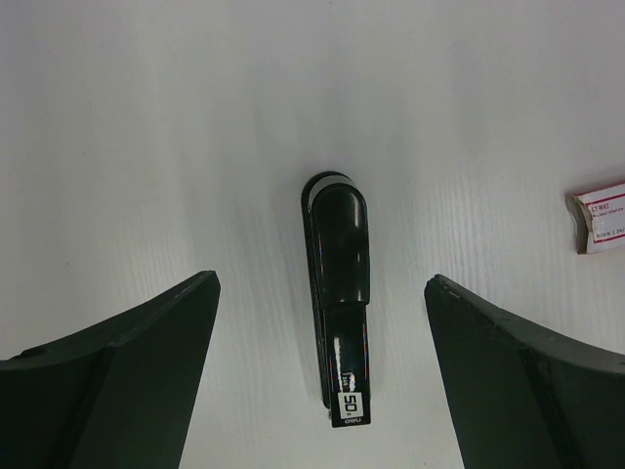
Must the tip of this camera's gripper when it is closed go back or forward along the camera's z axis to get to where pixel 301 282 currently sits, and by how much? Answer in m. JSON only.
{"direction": "forward", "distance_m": 0.096}

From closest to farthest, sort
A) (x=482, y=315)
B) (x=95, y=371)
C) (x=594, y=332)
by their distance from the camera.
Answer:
1. (x=95, y=371)
2. (x=482, y=315)
3. (x=594, y=332)

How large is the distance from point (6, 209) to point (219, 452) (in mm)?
208

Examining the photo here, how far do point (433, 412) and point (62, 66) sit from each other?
0.324m

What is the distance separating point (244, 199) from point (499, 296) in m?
0.178

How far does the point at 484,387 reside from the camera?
3.71 inches

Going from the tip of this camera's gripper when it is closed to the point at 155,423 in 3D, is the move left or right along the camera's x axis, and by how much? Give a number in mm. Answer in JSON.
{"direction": "left", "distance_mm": 43}

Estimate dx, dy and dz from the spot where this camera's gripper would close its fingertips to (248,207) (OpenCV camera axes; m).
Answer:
(-0.044, -0.036, 0.091)

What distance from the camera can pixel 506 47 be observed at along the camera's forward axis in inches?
9.26

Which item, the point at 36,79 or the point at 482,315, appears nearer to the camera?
the point at 482,315

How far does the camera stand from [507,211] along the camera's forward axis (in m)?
0.245

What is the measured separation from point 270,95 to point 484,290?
0.186m

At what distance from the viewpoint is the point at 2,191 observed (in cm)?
23.5

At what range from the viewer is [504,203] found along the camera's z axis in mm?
244

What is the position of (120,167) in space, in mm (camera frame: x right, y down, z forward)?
(-122, -42, 235)

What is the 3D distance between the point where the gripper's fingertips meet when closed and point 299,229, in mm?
97

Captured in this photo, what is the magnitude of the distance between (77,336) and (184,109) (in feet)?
0.589

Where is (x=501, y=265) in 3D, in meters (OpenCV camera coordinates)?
(0.120, 0.020, 0.249)

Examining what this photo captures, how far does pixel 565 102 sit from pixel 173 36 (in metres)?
0.248

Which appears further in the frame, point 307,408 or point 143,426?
point 307,408

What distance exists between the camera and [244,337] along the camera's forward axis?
0.814 feet

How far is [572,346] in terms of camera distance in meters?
0.079

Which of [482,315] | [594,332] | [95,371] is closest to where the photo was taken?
[95,371]

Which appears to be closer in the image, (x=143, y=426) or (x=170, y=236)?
(x=143, y=426)

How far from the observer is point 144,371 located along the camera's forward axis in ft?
0.298

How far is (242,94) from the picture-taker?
0.765 feet

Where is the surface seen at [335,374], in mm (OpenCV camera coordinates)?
(10, 78, 212)
